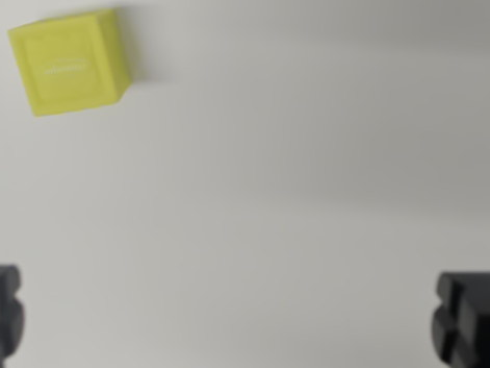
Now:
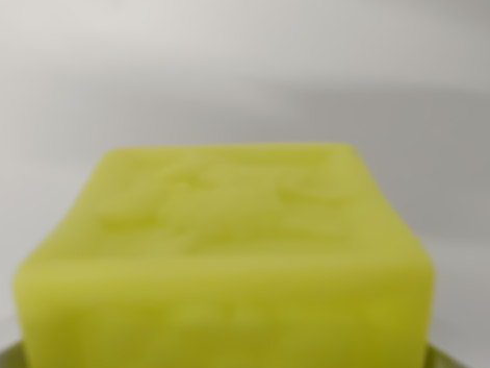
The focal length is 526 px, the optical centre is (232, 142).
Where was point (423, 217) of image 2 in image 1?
[190, 70]
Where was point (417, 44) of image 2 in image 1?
out of view
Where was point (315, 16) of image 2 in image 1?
out of view
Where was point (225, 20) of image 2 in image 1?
out of view
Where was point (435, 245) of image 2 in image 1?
[201, 85]
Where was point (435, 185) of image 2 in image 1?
[191, 51]
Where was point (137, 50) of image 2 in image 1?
[18, 4]
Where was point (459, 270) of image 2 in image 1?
[218, 97]
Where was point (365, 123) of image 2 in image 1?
[145, 24]
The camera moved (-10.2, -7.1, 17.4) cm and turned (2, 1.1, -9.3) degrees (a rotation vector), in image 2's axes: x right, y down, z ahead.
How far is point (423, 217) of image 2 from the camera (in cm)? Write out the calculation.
Same point in image 1: (190, 70)
Lens distortion: small
With the camera's turn undone = (190, 70) rotated by (-2, -1.1, 9.3) degrees = (191, 82)
Parallax in x = 191 - 423 = -232 px
Pixels from centre = 191 - 232 = -41 px
Depth = (focal length · move right - pixels from centre · move ahead) / parallax = (526 · (-10.2) - (-41) · 17.4) / (-232) = (-5365.2 - (-713.4)) / (-232) = -4651.8 / (-232) = 20.1 cm
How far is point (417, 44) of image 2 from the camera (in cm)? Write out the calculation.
Same point in image 1: out of view, so can't triangulate
Estimated depth ≈ 18.3 cm
